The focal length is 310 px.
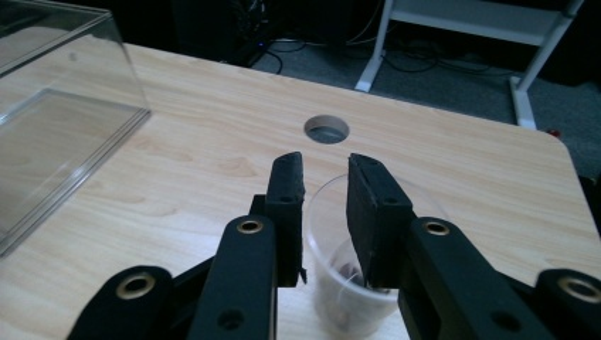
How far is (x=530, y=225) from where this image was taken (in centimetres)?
26.0

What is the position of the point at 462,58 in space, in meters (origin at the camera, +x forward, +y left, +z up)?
(1.774, -0.943, 0.644)

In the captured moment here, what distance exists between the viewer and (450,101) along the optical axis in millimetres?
1494

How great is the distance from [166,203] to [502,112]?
1.62 m

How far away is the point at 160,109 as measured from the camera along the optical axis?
35.5 cm

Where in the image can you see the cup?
[329,293]

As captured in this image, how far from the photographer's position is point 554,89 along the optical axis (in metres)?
1.63

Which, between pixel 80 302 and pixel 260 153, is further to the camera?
pixel 260 153

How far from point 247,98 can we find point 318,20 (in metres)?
1.34

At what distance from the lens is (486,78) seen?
1.65 metres

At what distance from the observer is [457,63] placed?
1.75 metres

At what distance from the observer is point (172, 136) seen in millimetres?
324

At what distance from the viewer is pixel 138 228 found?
248mm

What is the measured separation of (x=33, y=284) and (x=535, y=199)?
16.21 inches

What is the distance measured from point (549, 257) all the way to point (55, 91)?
0.41m

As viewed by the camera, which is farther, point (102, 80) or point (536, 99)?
point (536, 99)

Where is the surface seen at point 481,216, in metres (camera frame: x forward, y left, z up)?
(0.265, -0.157, -0.040)

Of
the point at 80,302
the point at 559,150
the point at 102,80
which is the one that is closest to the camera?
the point at 80,302
